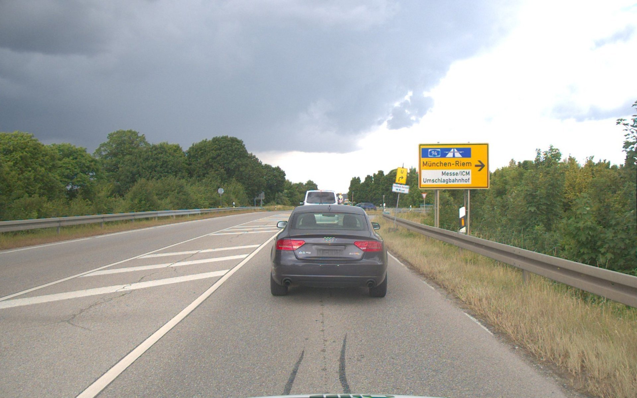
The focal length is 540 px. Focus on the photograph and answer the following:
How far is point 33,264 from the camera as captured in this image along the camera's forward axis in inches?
468

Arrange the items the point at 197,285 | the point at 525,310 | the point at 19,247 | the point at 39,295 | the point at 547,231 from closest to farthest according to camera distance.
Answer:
the point at 525,310 < the point at 39,295 < the point at 197,285 < the point at 547,231 < the point at 19,247

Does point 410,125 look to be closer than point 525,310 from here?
No

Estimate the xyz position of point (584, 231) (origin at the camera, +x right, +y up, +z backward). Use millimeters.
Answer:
(4743, -621, -9733)

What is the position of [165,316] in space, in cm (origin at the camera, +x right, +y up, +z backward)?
(-205, -149, -694)

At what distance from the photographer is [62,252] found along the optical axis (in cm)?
1472

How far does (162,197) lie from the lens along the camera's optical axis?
136 feet

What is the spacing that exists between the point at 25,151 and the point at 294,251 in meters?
61.2

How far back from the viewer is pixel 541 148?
3670 centimetres

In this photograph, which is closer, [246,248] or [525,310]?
[525,310]

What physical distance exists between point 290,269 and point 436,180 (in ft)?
39.1

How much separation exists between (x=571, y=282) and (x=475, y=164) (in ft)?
39.0

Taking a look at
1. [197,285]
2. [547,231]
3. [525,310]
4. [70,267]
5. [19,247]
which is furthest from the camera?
[19,247]

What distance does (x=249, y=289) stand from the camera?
29.9 ft

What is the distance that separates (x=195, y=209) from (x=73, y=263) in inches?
1140

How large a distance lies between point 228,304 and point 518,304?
3.96 m

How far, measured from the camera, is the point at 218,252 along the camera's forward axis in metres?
15.0

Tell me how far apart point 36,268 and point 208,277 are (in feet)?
13.1

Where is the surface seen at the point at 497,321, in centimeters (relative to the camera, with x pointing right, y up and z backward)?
(211, -146, -653)

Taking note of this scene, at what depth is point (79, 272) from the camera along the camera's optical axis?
10.7m

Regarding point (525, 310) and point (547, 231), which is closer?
point (525, 310)

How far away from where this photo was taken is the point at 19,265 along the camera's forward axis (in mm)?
11774

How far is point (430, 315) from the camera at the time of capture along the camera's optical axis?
708 centimetres
